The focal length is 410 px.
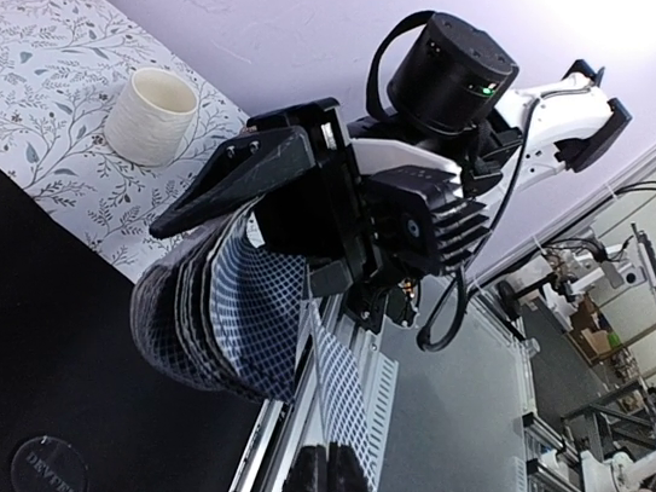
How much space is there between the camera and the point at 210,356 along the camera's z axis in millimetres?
121

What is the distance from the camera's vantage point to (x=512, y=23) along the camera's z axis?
0.574 m

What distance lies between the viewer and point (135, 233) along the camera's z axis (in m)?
0.402

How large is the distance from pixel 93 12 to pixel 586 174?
951 millimetres

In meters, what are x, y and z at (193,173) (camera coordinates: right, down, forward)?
(-0.176, -0.096, 0.517)

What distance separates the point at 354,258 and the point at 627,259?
0.811 metres

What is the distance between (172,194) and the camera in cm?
46.9

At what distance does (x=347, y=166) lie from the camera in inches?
8.01

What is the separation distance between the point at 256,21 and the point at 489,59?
592 millimetres

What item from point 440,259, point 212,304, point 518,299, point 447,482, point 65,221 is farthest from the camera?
point 518,299

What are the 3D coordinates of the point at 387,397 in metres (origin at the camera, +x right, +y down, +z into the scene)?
(0.078, 0.198, 0.512)

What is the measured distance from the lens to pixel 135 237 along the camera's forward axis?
0.399 metres

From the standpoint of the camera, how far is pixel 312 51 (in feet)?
2.214

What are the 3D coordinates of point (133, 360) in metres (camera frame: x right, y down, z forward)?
(-0.169, 0.099, 0.321)

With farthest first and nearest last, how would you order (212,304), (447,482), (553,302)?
(553,302) → (447,482) → (212,304)

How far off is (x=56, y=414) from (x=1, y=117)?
0.331 metres

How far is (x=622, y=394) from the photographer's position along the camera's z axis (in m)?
2.845

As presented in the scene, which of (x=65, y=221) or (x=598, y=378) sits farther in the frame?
(x=598, y=378)

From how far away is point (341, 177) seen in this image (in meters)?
0.201

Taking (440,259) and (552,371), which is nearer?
(440,259)

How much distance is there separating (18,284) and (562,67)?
0.813 metres

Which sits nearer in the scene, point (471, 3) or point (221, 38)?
point (471, 3)

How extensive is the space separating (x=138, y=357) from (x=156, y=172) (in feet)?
0.792
